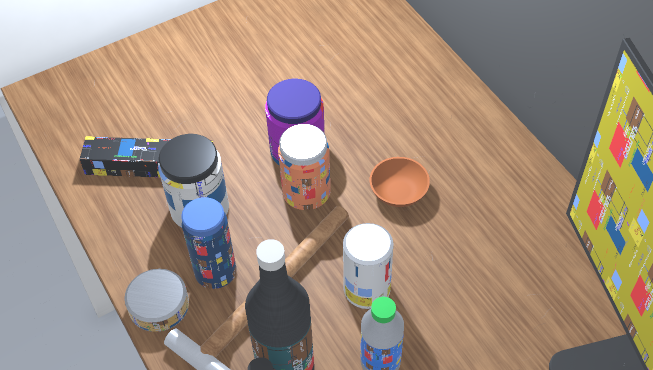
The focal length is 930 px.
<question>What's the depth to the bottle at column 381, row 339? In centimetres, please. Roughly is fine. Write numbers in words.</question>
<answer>one hundred fifteen centimetres</answer>
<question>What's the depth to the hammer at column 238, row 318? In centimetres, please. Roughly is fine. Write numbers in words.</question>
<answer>one hundred twenty-six centimetres</answer>
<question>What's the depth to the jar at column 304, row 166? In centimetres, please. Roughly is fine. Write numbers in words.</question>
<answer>one hundred thirty-one centimetres</answer>
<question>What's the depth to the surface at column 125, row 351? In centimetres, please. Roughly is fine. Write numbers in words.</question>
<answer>two hundred fourteen centimetres</answer>
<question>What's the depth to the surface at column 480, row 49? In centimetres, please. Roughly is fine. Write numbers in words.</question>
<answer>one hundred fifty-one centimetres</answer>
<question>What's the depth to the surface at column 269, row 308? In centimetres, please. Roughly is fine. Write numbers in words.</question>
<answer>one hundred five centimetres</answer>
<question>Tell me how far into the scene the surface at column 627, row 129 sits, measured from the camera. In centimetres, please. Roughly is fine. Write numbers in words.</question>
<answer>one hundred four centimetres</answer>
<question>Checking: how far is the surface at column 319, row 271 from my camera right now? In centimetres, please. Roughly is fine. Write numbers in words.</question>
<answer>one hundred thirty-three centimetres</answer>
